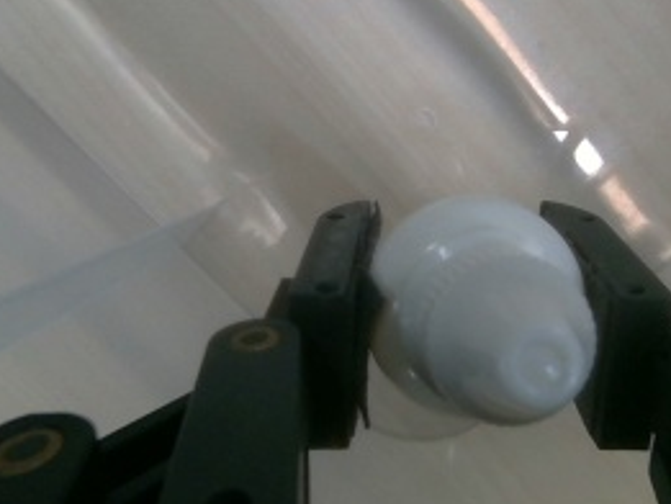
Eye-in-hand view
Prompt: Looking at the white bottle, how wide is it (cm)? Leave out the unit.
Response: 3.0

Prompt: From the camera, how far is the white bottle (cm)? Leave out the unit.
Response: 7.1

